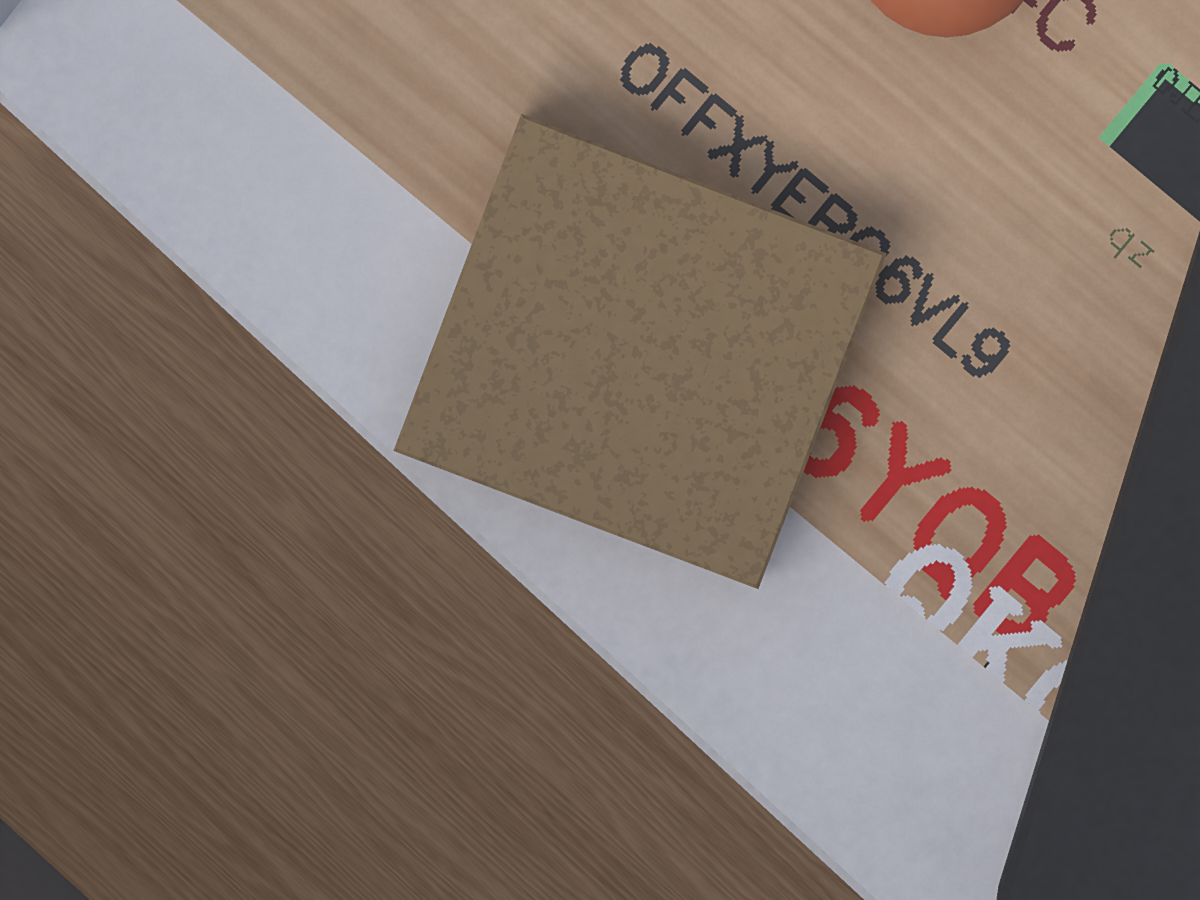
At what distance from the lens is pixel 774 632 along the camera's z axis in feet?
3.41

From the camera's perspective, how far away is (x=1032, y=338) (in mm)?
1037

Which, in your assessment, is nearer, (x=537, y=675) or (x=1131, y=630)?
(x=1131, y=630)

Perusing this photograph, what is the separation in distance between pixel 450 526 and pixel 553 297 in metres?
0.87

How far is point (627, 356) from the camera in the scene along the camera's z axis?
101.0cm

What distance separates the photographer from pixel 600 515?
1.01 meters

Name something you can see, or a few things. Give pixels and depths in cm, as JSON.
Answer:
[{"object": "box", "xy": [639, 351], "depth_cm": 101.0}]

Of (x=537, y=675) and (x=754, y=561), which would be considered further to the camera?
(x=537, y=675)

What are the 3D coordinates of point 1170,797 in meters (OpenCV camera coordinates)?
(0.128, 0.078, 1.031)

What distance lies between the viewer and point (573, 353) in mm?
1010

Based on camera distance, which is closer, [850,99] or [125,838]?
[850,99]

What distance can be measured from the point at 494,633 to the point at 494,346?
875 millimetres

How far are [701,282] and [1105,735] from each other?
0.14 m

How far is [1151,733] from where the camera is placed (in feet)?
3.38

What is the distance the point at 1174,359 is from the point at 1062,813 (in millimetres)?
105

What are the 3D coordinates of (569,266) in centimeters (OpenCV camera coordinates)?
(-0.7, -4.0, 100.9)

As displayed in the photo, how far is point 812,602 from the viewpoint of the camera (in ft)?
3.41

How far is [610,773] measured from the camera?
6.173 ft
